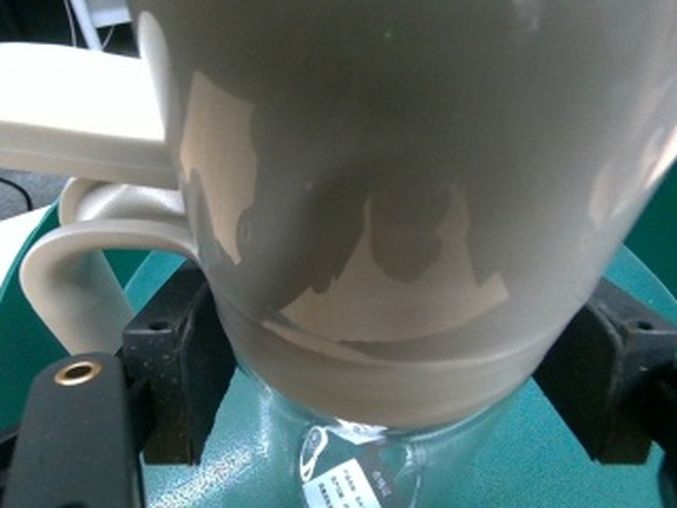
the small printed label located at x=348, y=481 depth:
16.2 cm
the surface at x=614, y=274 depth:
23.3 cm
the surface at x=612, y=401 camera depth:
6.8 cm
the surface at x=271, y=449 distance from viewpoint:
17.1 cm
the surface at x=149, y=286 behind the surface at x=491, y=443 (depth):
4.4 cm
